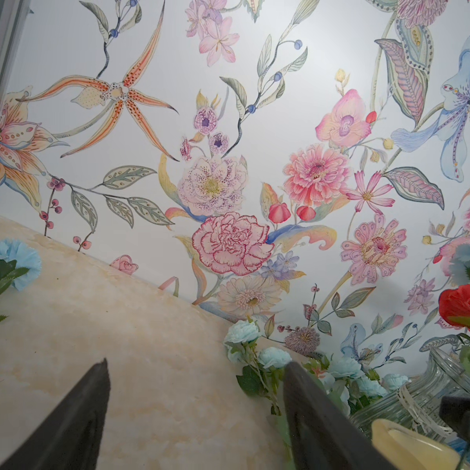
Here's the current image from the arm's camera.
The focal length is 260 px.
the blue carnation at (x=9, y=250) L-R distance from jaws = Left by 238 mm
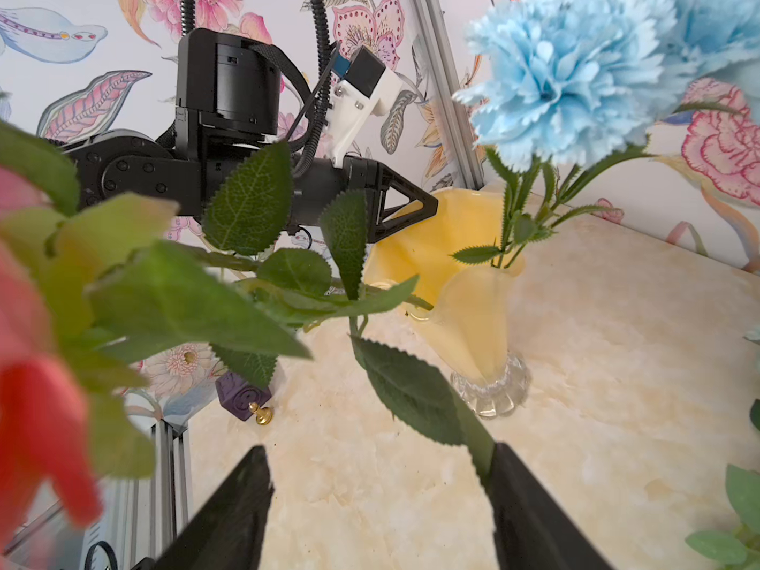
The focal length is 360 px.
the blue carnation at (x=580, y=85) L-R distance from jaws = Right by 67 mm
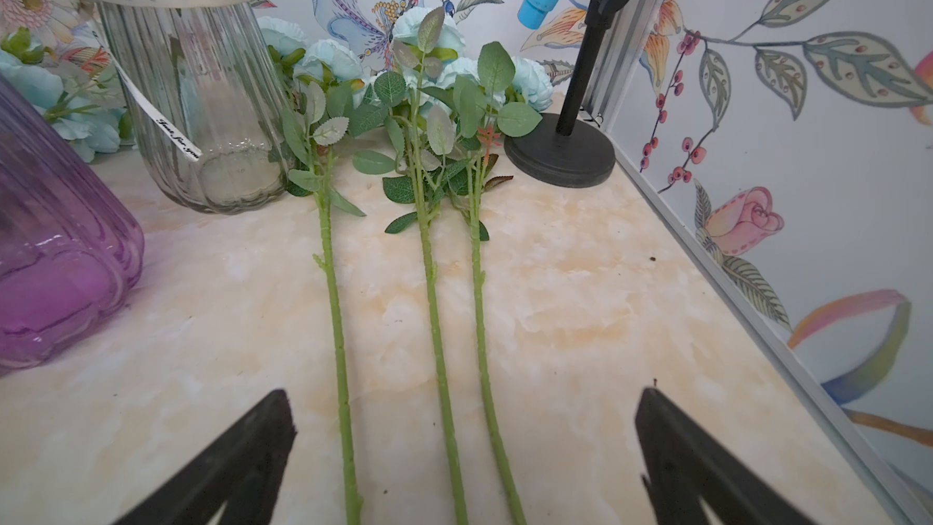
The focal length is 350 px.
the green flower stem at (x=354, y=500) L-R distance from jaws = Left by 45 mm
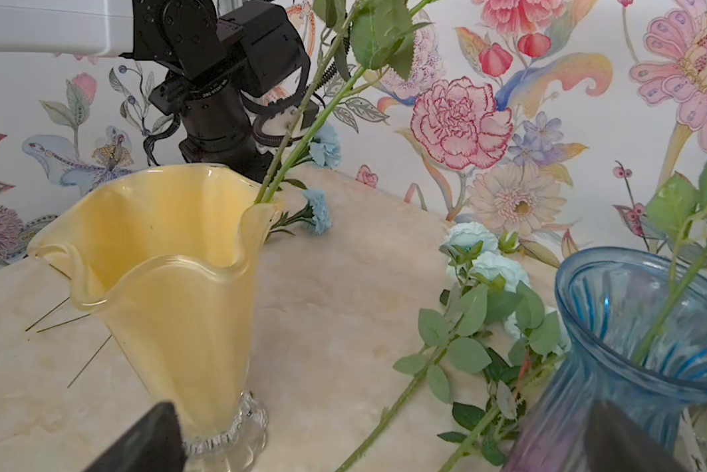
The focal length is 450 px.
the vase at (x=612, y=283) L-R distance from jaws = Right by 143 mm
